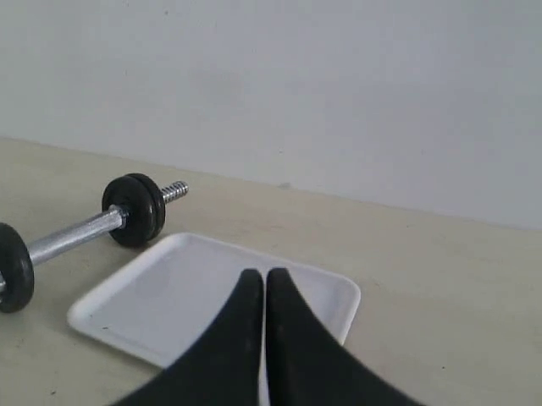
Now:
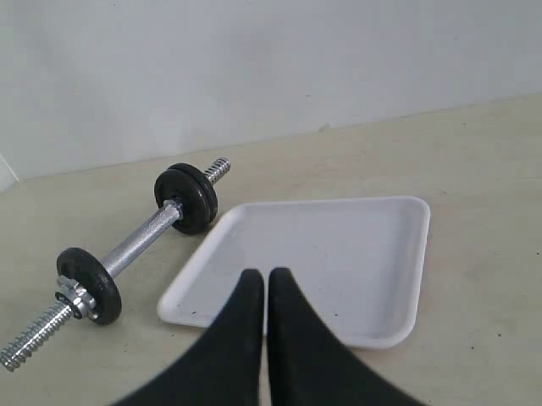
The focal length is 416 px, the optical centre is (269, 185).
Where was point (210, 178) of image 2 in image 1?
[165, 197]
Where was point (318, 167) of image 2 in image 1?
[269, 221]
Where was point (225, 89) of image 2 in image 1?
[206, 118]
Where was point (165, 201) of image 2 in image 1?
[112, 206]
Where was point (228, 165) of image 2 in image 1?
[185, 190]
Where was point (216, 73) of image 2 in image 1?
[203, 101]
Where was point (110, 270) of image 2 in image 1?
[32, 257]
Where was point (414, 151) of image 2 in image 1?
[359, 236]
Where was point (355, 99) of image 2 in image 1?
[321, 170]
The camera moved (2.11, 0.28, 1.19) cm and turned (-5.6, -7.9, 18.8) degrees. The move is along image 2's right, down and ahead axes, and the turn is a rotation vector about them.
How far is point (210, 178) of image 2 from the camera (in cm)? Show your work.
In image 1: (165, 197)
Lens distortion: small
With the camera's turn undone = (165, 197) rotated by (5.6, 7.9, -18.8) degrees = (226, 180)
Disparity in x = 226 - 210 = 16 px
Pixels from centre = 226 - 269 = -43 px
Depth = (focal length × move right - pixels from centre × move ahead) / disparity = (416 × 2.11 - (-43) × 1.19) / 16 = (877.76 - (-51.17)) / 16 = 928.93 / 16 = 58.1 cm
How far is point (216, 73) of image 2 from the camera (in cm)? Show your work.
In image 1: (203, 101)
Lens distortion: small
With the camera's turn undone = (203, 101) rotated by (5.6, 7.9, -18.8) degrees = (229, 77)
Disparity in x = 229 - 216 = 13 px
Pixels from centre = 229 - 269 = -40 px
Depth = (focal length × move right - pixels from centre × move ahead) / disparity = (416 × 2.11 - (-40) × 1.19) / 13 = (877.76 - (-47.6)) / 13 = 925.36 / 13 = 71.2 cm
